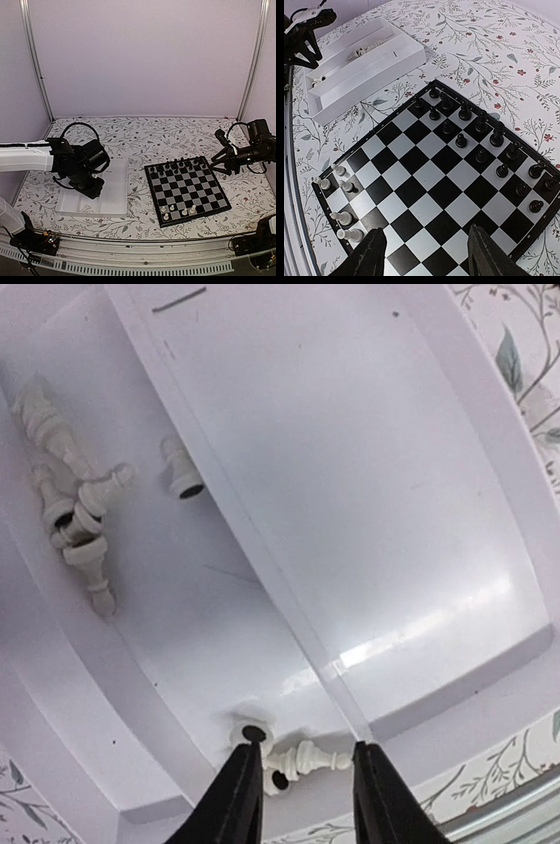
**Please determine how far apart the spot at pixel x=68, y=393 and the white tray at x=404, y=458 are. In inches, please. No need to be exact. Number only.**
6

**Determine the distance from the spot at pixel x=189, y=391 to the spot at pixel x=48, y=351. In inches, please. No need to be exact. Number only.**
3

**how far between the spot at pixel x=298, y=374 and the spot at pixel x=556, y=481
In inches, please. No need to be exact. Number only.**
5

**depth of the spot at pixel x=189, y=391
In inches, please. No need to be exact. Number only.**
6

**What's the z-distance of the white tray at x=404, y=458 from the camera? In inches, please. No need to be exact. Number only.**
6

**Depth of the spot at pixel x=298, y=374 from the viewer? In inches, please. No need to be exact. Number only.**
6

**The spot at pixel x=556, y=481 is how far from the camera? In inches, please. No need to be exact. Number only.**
6

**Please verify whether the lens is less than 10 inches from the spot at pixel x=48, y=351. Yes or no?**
yes

